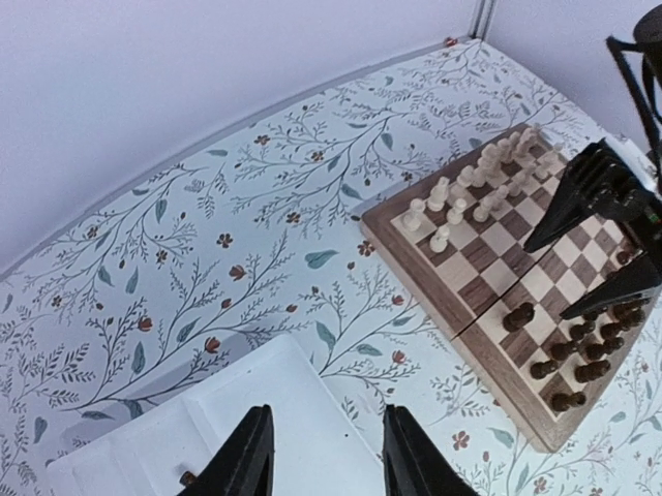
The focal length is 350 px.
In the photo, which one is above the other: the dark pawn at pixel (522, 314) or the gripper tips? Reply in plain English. The dark pawn at pixel (522, 314) appears above the gripper tips in the photo.
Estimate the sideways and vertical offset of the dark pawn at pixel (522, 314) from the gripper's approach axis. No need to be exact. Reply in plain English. Go 16 cm right and 8 cm down.
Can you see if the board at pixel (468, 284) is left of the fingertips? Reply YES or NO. NO
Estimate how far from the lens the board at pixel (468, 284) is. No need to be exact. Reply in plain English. I'd say 30 cm.
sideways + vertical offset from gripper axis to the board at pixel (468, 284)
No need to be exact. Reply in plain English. You'd move 12 cm right and 7 cm down.
